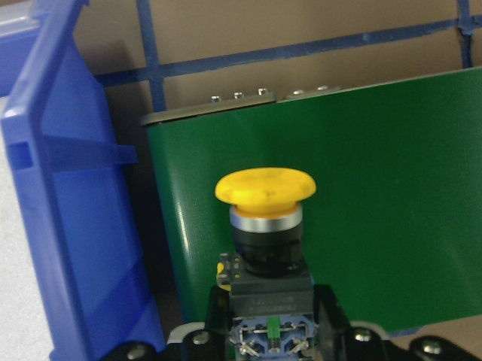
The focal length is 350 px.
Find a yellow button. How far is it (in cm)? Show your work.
Location: (261, 192)
Endpoints: (215, 192), (313, 192)
Apparent span = 313 - 215 = 98 px
True span ≈ 4.3 cm
Depth = focal length × true span / apparent span = 350 × 4.3 / 98 = 15.4 cm
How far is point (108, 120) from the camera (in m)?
0.261
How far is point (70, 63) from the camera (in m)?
0.205
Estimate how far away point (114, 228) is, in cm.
21.8
